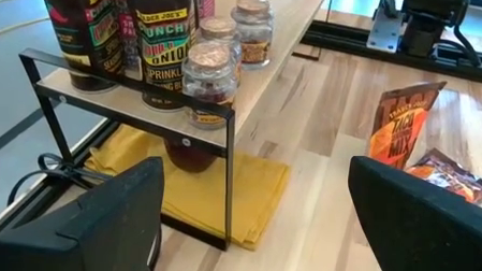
(1) Could you tell me how far to the left or right the brown packet near column 436, row 168 is from the fingers, in centimetres? Digits only. Positive means left.
Solution: -25.6
(2) Could you tell me how far to the left or right the cork-topped jar near column 252, row 12 is from the fingers, in centimetres? Digits only. Count left as positive.
Solution: -1.9
(3) Could you tell me how far to the left or right the yellow cloth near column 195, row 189 is from the fingers, in centimetres? Digits only. Positive means left.
Solution: +3.8
(4) Could you tell me how far to the left or right the orange foil packet near column 405, row 105 is from the fingers, in centimetres? Digits only. Use signs: + is left.
Solution: -19.3
